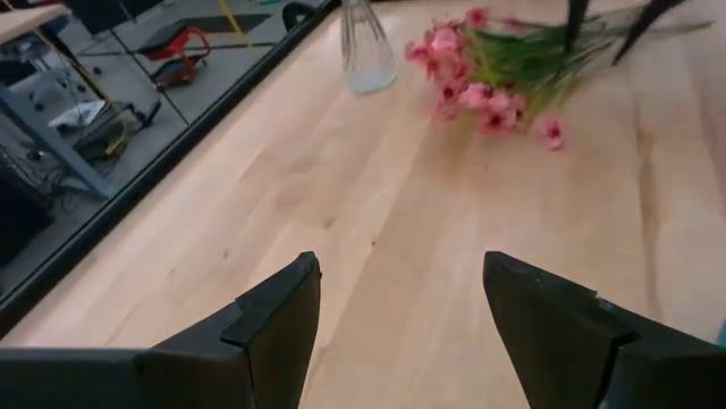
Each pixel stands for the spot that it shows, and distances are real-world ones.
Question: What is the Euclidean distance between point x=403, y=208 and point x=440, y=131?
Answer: 11.3 cm.

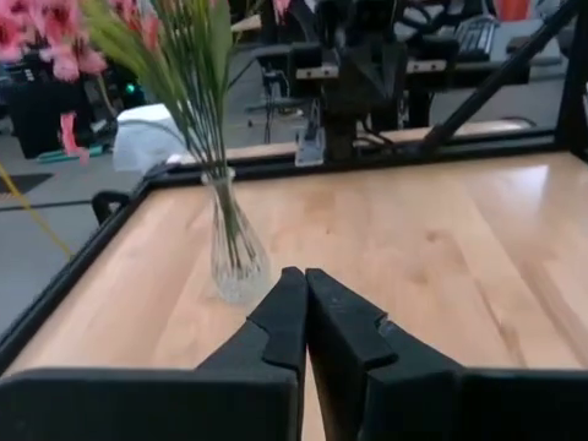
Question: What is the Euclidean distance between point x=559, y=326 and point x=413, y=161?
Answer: 37.6 cm.

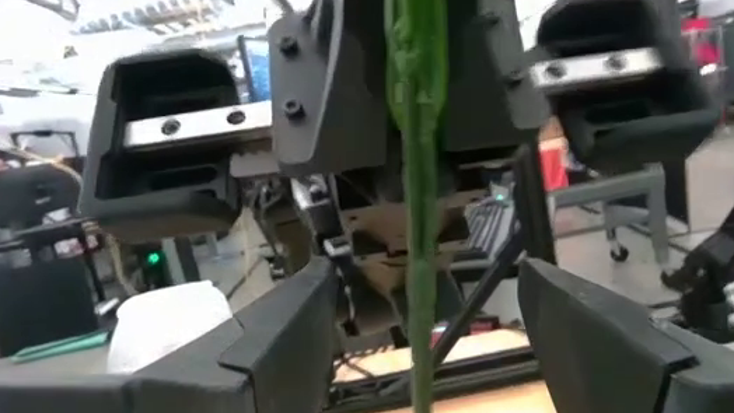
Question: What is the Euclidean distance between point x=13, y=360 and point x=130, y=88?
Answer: 455.8 cm.

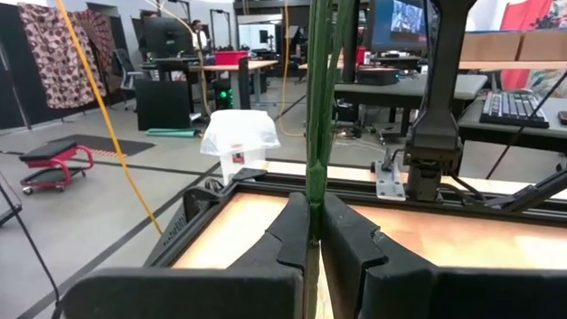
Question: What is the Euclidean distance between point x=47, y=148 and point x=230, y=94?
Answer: 259.1 cm.

